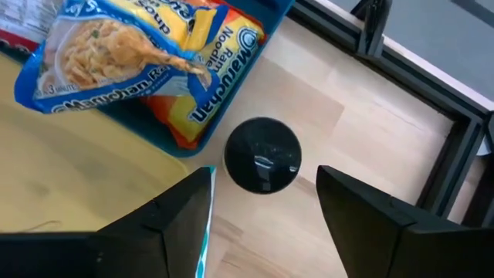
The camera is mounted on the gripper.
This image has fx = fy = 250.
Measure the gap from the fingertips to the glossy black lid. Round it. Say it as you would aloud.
four centimetres

